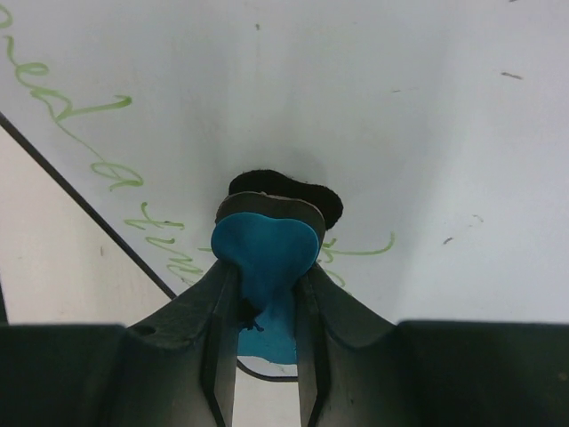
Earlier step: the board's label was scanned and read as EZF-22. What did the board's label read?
The board's label read EZF-22.
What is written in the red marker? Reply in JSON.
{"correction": "The marker writing is green, not red.", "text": null, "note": "The green handwriting is not clearly legible."}
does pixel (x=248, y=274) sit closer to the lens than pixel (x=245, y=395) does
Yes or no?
yes
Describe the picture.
A dark gripper holds a blue and black eraser against a white board with green handwriting and a few small dark marks.
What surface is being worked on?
It looks like a whiteboard with a dark edge.
